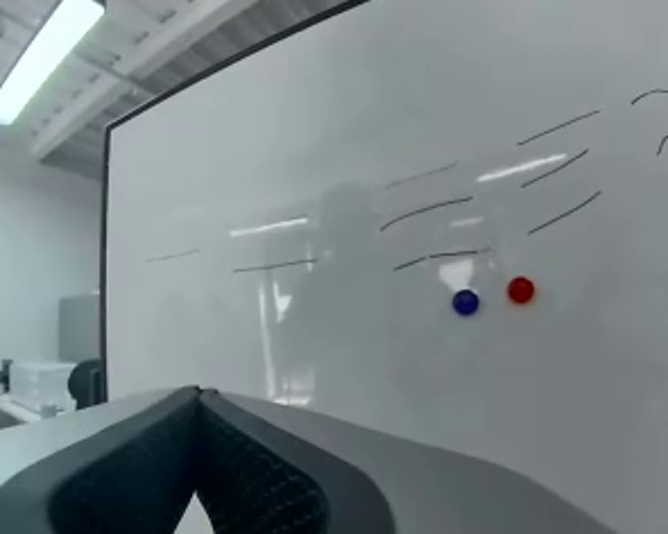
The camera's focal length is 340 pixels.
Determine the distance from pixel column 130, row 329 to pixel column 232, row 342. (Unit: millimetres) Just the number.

236

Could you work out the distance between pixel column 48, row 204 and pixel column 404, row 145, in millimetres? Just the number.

3061

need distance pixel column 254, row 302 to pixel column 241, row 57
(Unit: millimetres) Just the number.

472

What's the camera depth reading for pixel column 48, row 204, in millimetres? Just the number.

2210

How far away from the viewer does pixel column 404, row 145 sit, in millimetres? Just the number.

490

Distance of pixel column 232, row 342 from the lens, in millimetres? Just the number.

528

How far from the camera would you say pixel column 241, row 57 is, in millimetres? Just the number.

579

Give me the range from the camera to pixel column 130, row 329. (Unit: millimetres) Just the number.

586

